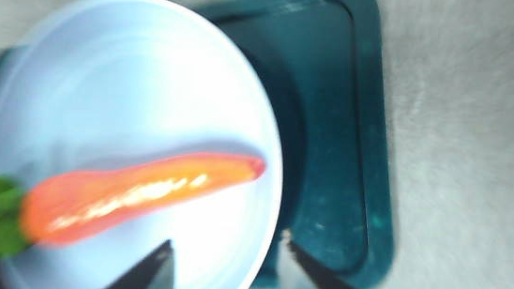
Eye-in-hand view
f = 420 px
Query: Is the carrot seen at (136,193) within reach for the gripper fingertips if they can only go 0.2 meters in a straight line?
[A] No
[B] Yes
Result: [B] Yes
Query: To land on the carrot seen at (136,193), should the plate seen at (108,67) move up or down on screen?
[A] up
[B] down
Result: [B] down
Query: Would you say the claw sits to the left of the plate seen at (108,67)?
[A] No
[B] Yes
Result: [A] No
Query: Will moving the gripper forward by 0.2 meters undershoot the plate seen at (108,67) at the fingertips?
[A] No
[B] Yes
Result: [A] No
